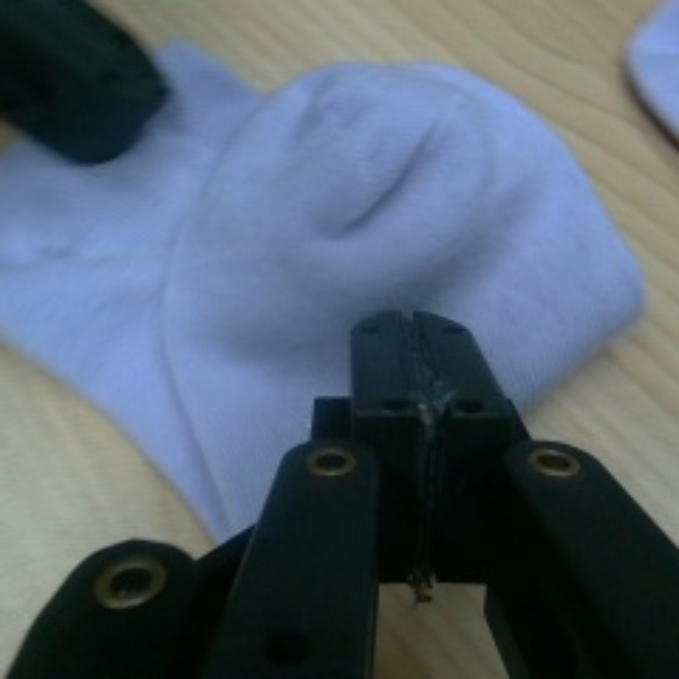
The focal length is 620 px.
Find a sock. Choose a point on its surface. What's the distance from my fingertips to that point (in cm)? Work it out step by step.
Where the fingertips would meet: at (392, 374), depth ~ 11.2 cm
Sock: at (338, 199), depth ~ 10.6 cm
Forward = object depth - fingertip depth = 10.6 - 11.2 = -0.6 cm
Right of the fingertips ~ -1.0 cm
Down from the fingertips ~ -3.0 cm
Total distance = sqrt(forward**2 + right**2 + down**2) = sqrt((-0.6)**2 + (-1.0)**2 + (-3.0)**2) = 3.2 cm
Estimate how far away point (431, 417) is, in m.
0.075
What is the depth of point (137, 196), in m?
0.124
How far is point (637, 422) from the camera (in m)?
0.115
